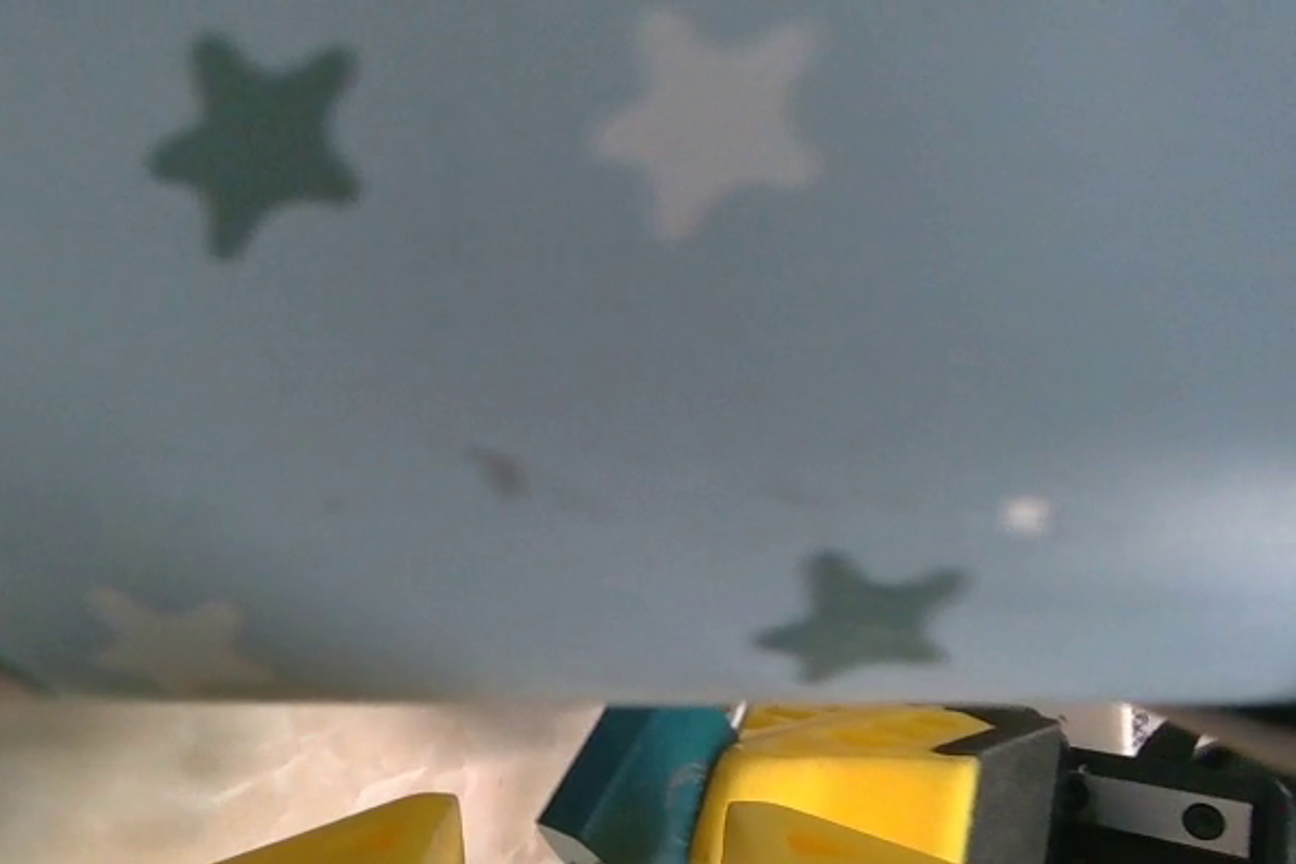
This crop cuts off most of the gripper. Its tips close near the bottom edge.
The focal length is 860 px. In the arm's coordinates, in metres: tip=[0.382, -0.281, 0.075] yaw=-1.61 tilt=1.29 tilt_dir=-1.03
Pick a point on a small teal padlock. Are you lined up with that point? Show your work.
Small teal padlock: pixel (643, 810)
Where the gripper would land if lowered vertically: (562, 836)
Error right in the picture ~ 0.006 m
Error up in the picture ~ 0.002 m
Picture right, in the arm's axes = (cos(yaw), sin(yaw)) = (cos(-1.61), sin(-1.61)) = (-0.039, -0.999)
Picture up, in the arm's axes = (-sin(yaw), cos(yaw)) = (0.999, -0.039)
Move = error right * picture right + error up * picture up = 0.006 * (-0.039, -0.999) + 0.002 * (0.999, -0.039) = (0.002, -0.006) m
Goal = tip + move = (0.382, -0.281) + (0.002, -0.006) = (0.384, -0.287) m
Distance to move = sqrt(0.002**2 + (-0.006)**2) = 0.006 m
Lined up (within 0.02 m)? 0.006 < 0.02, so yes
